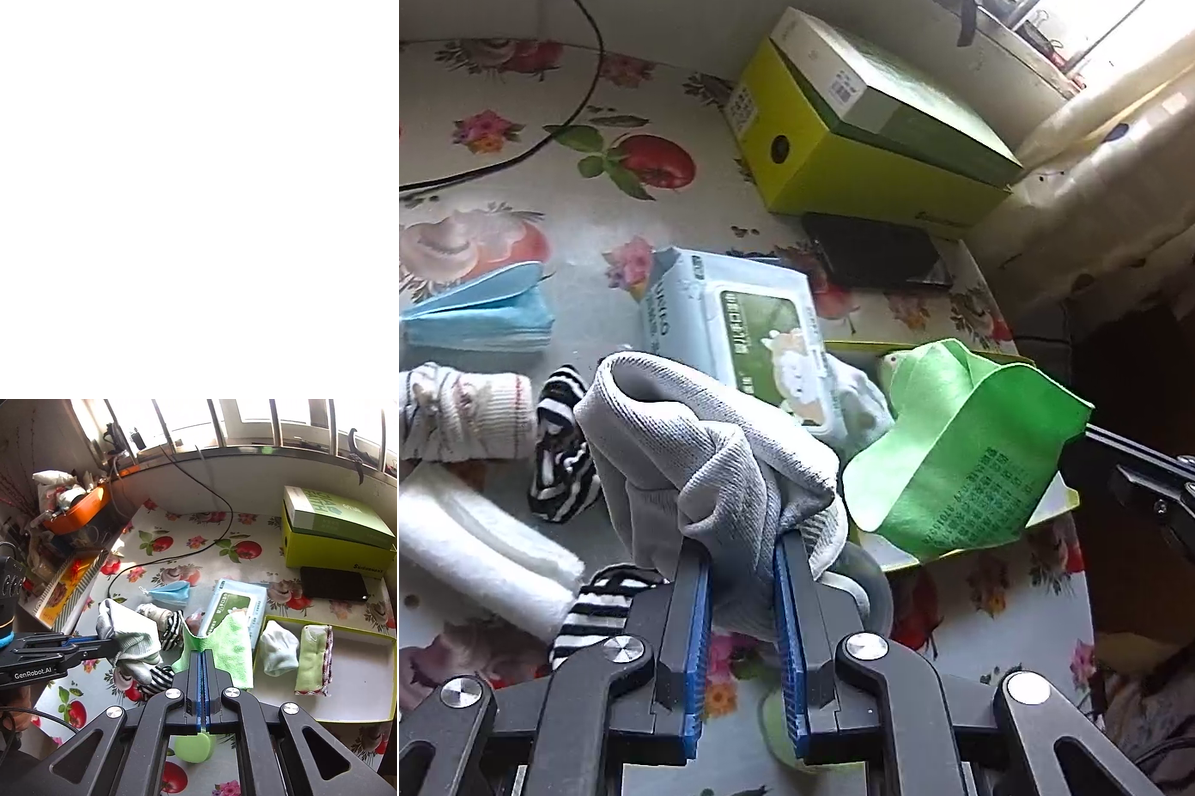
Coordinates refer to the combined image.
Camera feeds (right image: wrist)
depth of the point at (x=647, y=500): 0.118 meters
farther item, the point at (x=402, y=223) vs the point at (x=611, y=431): the point at (x=402, y=223)
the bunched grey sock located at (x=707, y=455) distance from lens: 0.108 meters
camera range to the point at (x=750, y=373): 0.266 meters
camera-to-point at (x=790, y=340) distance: 0.290 meters
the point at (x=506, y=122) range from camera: 0.331 meters
